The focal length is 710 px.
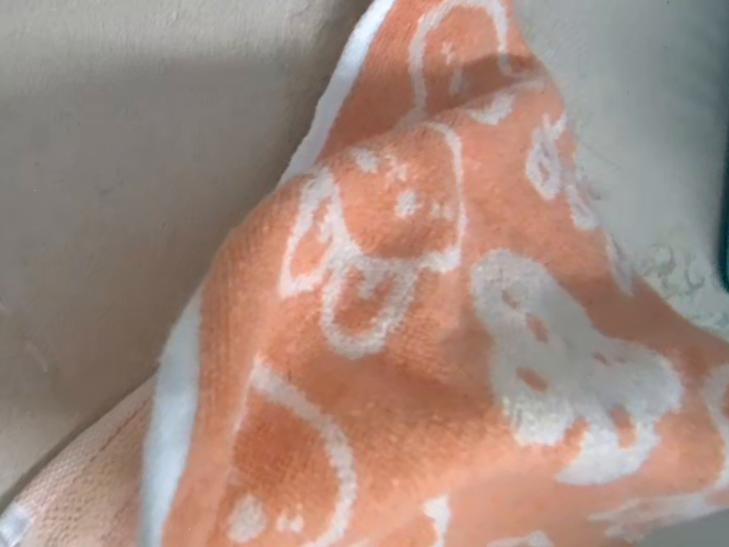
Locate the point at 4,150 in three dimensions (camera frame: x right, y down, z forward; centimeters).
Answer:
(-8.2, -2.7, 14.8)

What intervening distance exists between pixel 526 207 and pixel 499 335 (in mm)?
43

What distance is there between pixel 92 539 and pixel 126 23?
0.391ft

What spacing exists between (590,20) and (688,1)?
0.205 feet

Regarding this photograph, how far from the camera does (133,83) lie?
17.0 cm

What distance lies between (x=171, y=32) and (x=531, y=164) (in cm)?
11.0

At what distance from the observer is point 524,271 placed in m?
0.22

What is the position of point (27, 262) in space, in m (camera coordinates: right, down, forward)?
(-0.078, -0.003, 0.151)

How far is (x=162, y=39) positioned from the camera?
17.6 cm

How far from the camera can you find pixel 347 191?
0.585ft

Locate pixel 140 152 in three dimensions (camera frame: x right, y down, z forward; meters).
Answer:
(-0.056, -0.029, 0.171)

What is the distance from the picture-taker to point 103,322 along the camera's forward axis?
0.16 m

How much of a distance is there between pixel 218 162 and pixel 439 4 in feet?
0.28

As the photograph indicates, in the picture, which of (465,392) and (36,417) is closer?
(36,417)

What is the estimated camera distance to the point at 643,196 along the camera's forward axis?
1.024 feet

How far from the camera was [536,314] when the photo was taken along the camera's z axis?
20.9 centimetres

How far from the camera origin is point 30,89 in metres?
0.15

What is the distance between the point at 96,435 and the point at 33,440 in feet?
0.05

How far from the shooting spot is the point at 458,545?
189 mm
